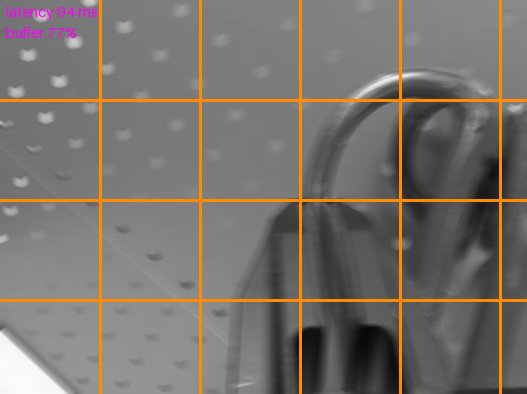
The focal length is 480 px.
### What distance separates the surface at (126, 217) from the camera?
255 mm

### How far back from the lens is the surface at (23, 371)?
304 mm

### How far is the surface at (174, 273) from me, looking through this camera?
249 mm

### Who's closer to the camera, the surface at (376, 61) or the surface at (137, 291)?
The surface at (376, 61)

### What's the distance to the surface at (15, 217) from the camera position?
292 mm

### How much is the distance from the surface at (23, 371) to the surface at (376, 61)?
279 mm

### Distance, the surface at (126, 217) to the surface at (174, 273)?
39 mm

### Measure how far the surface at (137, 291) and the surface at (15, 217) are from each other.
92 mm

